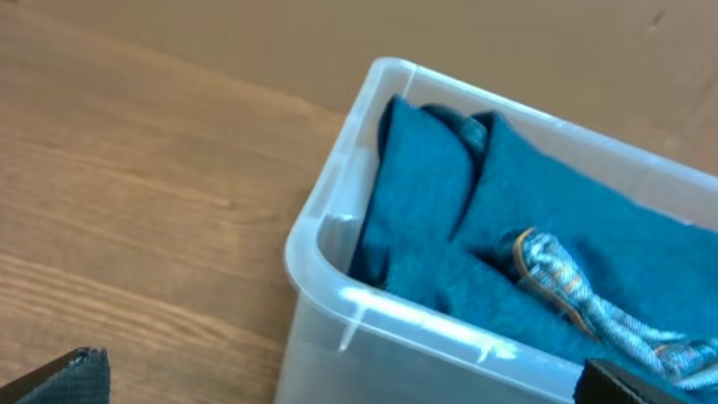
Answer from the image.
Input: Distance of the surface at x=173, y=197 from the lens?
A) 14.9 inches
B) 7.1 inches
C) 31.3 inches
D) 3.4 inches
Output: A
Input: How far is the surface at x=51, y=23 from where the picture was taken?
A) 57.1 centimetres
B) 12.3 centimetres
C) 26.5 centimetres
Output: A
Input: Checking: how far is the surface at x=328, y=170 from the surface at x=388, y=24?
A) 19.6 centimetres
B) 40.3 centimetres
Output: B
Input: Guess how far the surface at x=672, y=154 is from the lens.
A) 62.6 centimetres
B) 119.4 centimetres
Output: A
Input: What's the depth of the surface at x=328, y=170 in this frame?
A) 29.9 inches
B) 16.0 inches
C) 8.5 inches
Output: C
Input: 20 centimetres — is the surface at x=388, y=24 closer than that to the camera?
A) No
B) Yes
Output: A
